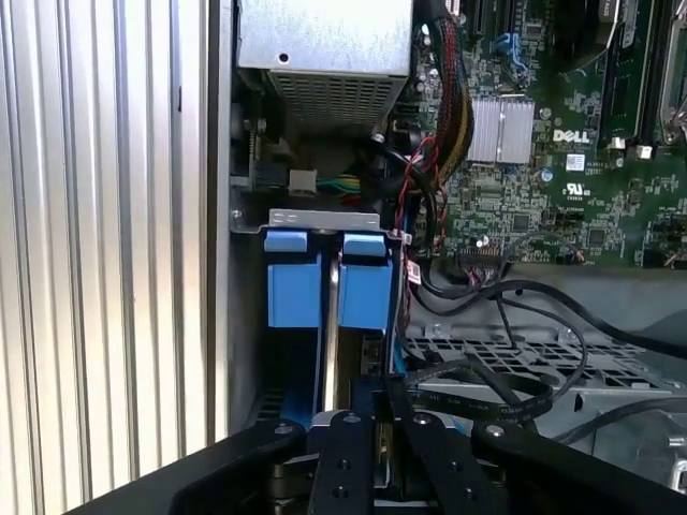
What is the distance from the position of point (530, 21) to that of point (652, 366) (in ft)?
0.809

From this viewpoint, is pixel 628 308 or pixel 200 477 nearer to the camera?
pixel 200 477

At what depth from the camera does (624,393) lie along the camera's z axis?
0.239 meters

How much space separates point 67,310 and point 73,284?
2.1 centimetres

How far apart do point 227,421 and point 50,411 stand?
9.72 inches

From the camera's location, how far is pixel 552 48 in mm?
292

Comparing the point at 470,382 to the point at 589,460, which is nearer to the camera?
the point at 589,460

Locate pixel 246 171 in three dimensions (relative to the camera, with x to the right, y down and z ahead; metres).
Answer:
(-0.040, -0.038, 0.177)

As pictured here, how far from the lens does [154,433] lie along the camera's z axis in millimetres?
333

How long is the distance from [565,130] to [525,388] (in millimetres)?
186

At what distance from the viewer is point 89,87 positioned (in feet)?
0.998

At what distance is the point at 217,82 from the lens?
149 mm

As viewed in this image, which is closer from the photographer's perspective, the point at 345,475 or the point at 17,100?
the point at 345,475

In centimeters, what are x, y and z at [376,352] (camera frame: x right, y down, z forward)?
(1.4, 3.8, 18.2)

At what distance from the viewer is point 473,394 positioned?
242mm

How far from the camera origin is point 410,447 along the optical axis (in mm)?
94

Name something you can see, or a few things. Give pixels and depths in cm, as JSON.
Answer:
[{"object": "disk", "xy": [365, 291], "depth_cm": 17.5}, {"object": "grey perforated cage", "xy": [515, 359], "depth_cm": 28.5}]

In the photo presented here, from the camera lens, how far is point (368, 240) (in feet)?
0.543
